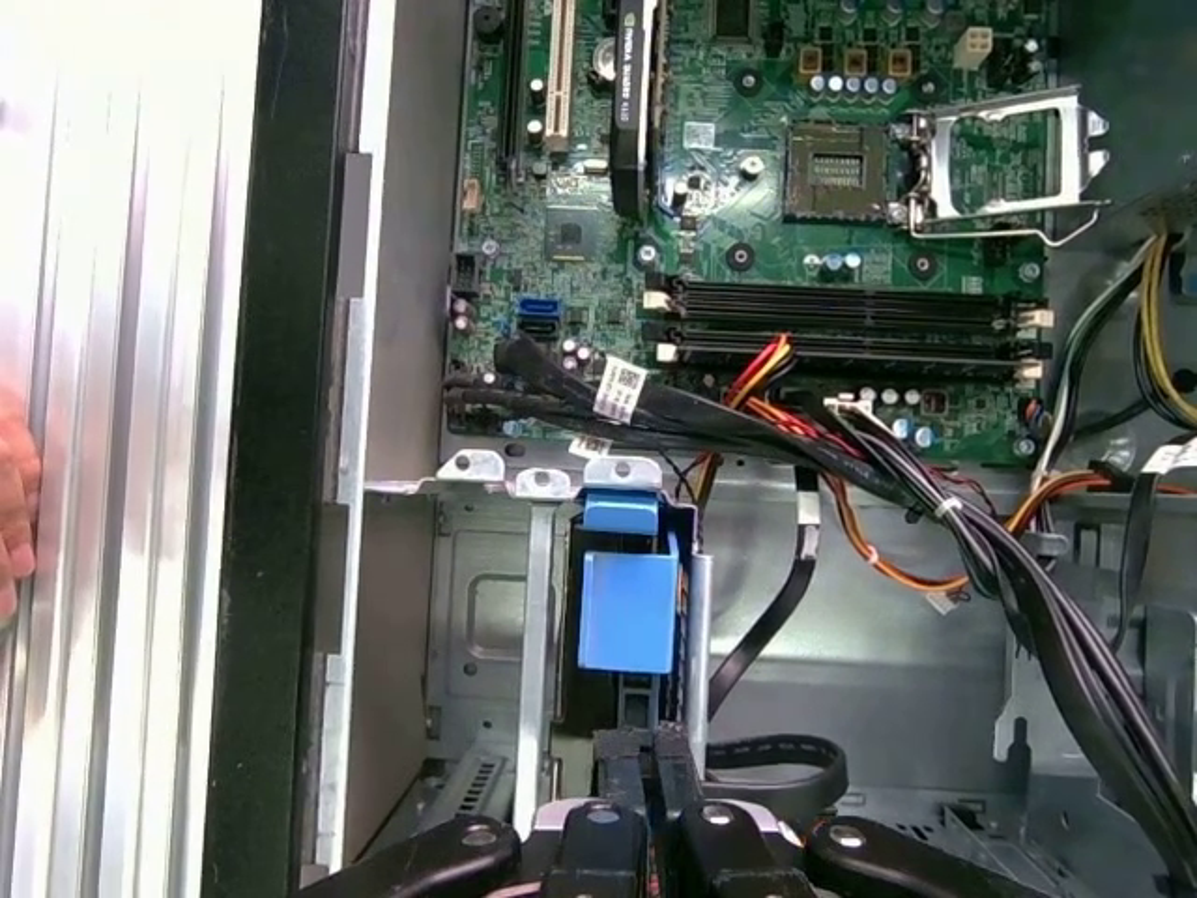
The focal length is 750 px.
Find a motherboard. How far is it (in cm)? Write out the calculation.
Location: (692, 173)
Endpoints: (456, 207), (1032, 233)
Span in the image = √((1032 - 456)² + (233 - 207)²) = 577 px
Real span ≈ 22.9 cm
Distance = focal length · real span / span in the image = 750 · 22.9 / 577 = 29.8 cm
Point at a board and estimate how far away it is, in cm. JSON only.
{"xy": [543, 232], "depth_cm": 31.1}
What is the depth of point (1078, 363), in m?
0.296
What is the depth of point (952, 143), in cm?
30.2
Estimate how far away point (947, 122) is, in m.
0.299
